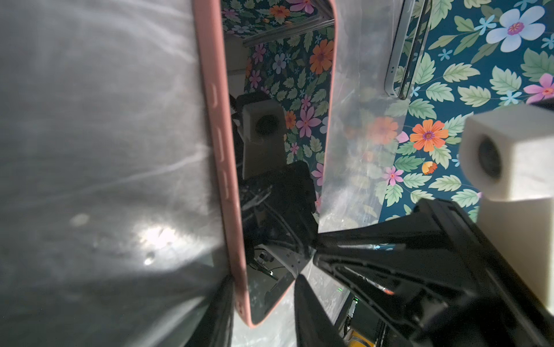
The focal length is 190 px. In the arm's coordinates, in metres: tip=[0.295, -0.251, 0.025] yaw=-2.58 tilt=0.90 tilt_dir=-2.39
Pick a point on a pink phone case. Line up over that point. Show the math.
Pink phone case: at (224, 140)
Going straight down, the gripper lands at: (254, 280)
Gap right in the image ≈ -0.014 m
Gap up in the image ≈ 0.067 m
Image right, in the arm's axes = (cos(yaw), sin(yaw)) = (cos(-2.58), sin(-2.58)) = (-0.846, -0.533)
Image up, in the arm's axes = (-sin(yaw), cos(yaw)) = (0.533, -0.846)
Move = gap right × image right + gap up × image up = -0.014 × (-0.846, -0.533) + 0.067 × (0.533, -0.846) = (0.048, -0.049) m
Target = tip + move = (0.295, -0.251) + (0.048, -0.049) = (0.343, -0.300) m
Distance to move = √(0.048² + (-0.049)²) = 0.069 m
Lined up to begin with (within 0.02 m)? 0.069 ≥ 0.02, so no
